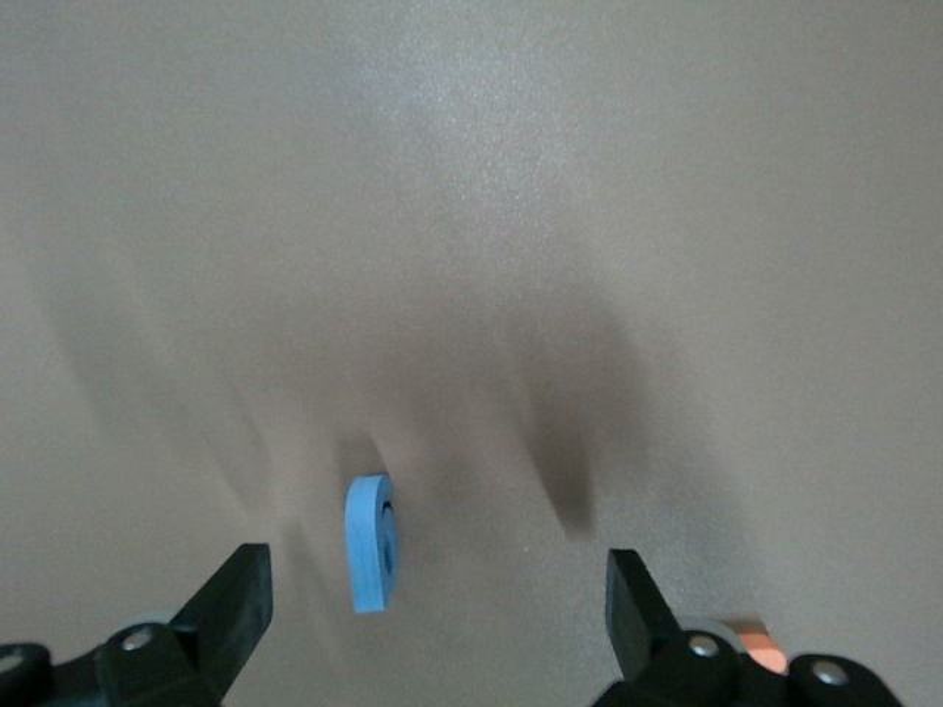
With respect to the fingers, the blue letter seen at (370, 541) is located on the left.
